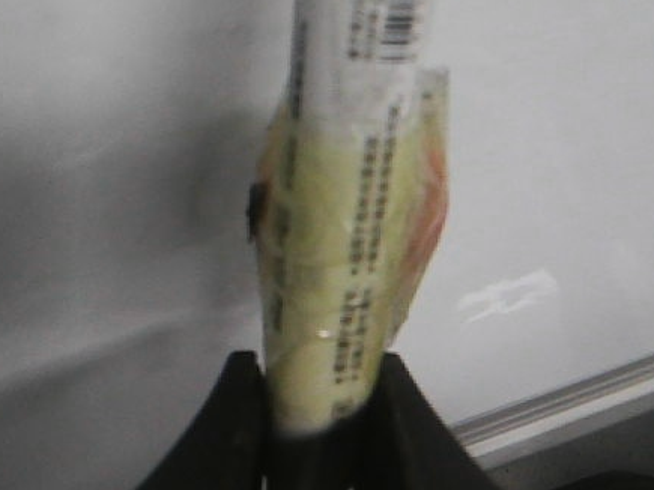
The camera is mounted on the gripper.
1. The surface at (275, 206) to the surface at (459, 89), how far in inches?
Straight-line distance, the surface at (275, 206) to the surface at (459, 89): 3.0 inches.
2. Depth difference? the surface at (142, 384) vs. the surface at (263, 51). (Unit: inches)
The distance from the camera to the surface at (142, 384) minus the distance to the surface at (263, 51) comes out to 1.5 inches.
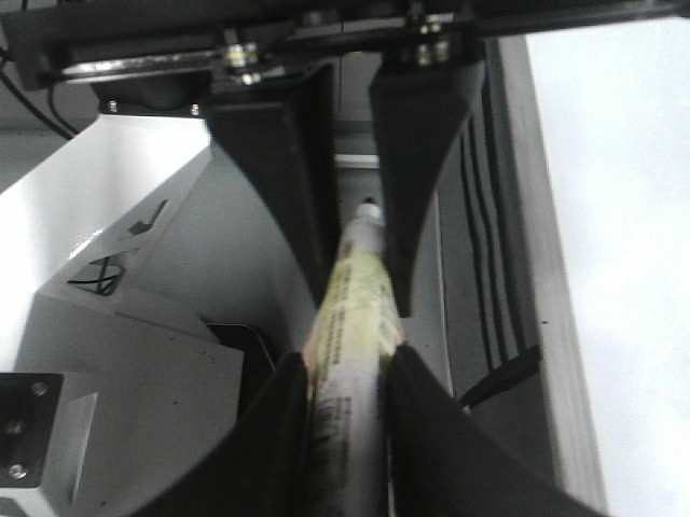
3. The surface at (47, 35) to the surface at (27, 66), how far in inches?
Straight-line distance, the surface at (47, 35) to the surface at (27, 66): 0.4 inches.
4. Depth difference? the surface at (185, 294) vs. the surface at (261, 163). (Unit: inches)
The distance from the camera to the surface at (185, 294) minus the distance to the surface at (261, 163) comes out to 41.7 inches.
